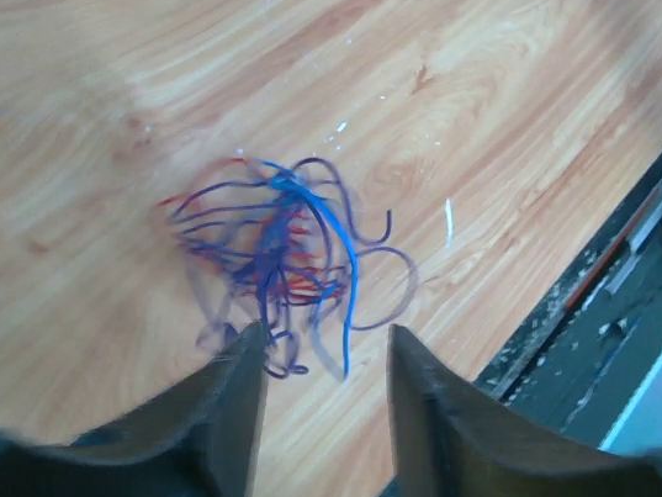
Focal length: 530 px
Q: If I'm looking through this camera, how far away is the spot at pixel <313, 355>? Use centimetres. Number only.
A: 33.1
Q: what is distance of the spot at pixel <413, 38> to the camera
Use centimetres. Number only.
A: 36.7
Q: How far from the spot at pixel <313, 355> is the spot at pixel <285, 296>? Use centimetres. Number only.
A: 4.3
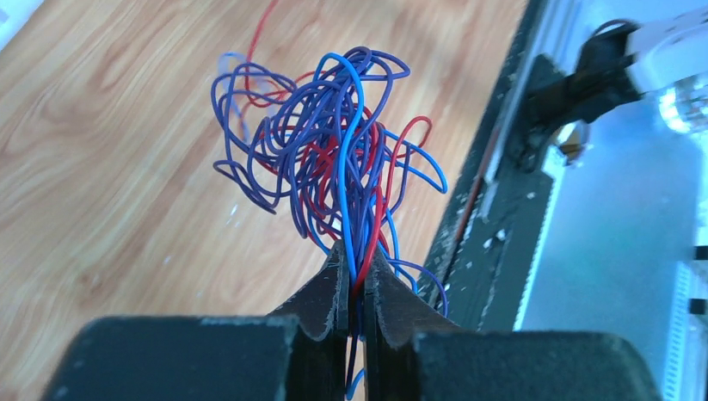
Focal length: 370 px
Q: If I'm looking through this camera, how far away is the spot at pixel <362, 280>? Use centimetres. Number only.
A: 11.0
Q: what is distance of the spot at pixel <424, 163> to the camera
Use centimetres. Number only.
A: 45.4
Q: How far from the spot at pixel <362, 280> is the spot at pixel <529, 67>? Use centimetres. Number only.
A: 57.7
